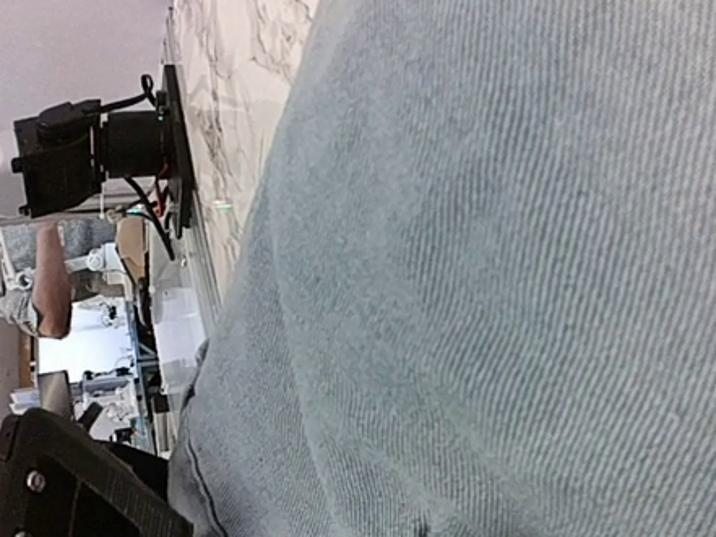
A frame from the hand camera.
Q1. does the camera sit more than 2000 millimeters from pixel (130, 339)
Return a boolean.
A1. True

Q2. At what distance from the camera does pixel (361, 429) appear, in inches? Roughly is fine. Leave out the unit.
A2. 5

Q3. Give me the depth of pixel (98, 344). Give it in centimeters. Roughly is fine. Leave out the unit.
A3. 362

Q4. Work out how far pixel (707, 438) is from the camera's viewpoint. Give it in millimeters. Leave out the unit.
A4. 63

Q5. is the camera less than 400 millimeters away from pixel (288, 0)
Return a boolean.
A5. True

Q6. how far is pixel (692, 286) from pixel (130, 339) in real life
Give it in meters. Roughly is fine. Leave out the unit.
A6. 3.99

